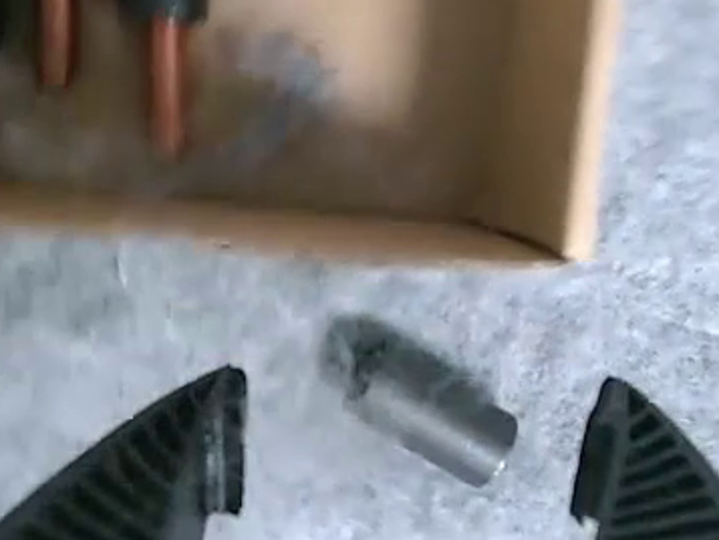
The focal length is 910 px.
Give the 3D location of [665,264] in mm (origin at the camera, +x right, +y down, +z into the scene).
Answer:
(69, -1, 208)

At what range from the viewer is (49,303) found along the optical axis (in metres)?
0.192

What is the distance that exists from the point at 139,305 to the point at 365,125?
0.062m

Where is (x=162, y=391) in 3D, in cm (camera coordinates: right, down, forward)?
(-4.3, 2.6, 19.7)

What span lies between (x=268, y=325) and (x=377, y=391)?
0.028m

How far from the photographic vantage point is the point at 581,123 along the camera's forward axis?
15.2cm

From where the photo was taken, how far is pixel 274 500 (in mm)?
203

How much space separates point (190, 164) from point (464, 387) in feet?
0.249

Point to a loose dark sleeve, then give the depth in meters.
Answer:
(419, 399), 0.190 meters

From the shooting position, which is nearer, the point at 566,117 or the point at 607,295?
the point at 566,117

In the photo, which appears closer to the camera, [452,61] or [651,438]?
[651,438]

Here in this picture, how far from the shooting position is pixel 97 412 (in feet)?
0.643

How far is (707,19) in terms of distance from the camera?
20.4 centimetres

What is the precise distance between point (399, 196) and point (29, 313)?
8.4cm

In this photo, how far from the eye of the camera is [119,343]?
195 mm

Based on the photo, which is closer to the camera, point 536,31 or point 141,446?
point 141,446

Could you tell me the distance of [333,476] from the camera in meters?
0.204

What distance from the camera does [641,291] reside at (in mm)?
208

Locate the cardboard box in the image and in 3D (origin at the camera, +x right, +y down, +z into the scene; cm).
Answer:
[566,7], at (3.7, -4.8, 16.4)
